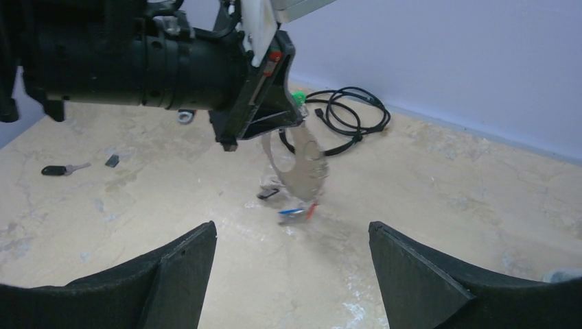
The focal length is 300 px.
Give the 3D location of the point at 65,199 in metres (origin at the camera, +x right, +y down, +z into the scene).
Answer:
(-0.420, 0.056, 0.536)

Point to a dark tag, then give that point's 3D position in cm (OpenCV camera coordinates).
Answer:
(269, 194), at (-4.9, 4.6, 53.4)

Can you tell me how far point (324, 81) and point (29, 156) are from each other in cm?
64.5

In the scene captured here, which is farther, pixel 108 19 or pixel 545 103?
pixel 545 103

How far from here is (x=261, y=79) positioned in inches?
7.95

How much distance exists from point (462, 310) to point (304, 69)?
2.339 ft

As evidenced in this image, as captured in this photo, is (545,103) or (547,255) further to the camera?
(545,103)

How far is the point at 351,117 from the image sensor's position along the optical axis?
64.2 centimetres

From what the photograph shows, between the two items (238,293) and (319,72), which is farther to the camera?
(319,72)

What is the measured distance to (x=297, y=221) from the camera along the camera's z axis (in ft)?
1.656

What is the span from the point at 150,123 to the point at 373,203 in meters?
0.495

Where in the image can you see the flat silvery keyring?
(298, 162)

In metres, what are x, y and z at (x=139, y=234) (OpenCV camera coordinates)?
(-0.262, 0.110, 0.495)

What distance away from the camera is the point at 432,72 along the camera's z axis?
0.593 meters

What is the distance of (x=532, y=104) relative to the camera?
55.5 centimetres

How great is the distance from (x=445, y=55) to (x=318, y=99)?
26.4 centimetres

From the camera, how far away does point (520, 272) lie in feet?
1.474

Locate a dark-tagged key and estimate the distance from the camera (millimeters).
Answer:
[57, 168], 568 millimeters

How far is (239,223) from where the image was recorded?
50.4 centimetres

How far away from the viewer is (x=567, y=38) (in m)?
0.460
